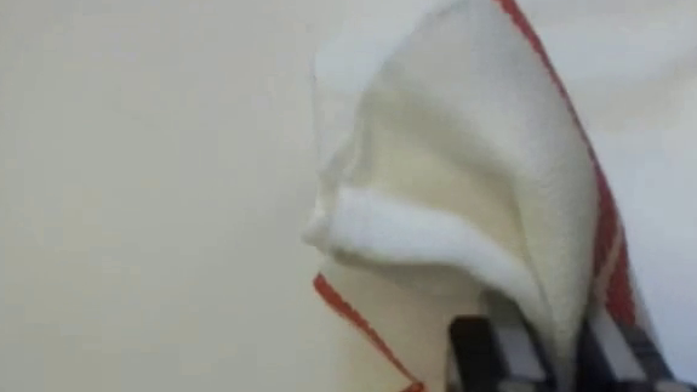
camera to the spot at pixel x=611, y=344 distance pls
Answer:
Around 6 inches.
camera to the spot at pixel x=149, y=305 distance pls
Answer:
Around 16 inches.
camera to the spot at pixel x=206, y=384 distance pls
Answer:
Around 15 inches.
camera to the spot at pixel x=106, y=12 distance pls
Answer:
Around 16 inches.
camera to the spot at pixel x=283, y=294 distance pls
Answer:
Around 15 inches.
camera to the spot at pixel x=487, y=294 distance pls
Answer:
Around 7 inches.
